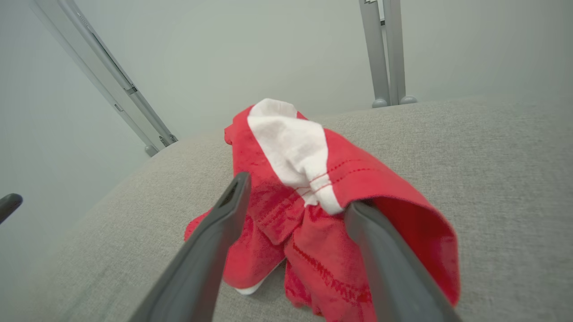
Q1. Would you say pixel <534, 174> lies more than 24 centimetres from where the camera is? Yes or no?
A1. No.

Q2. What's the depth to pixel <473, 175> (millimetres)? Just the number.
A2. 169

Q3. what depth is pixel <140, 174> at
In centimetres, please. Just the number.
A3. 46.8

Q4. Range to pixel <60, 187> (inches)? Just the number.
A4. 31.0

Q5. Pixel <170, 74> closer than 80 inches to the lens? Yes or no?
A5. Yes.

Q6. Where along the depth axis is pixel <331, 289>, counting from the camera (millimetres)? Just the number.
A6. 101

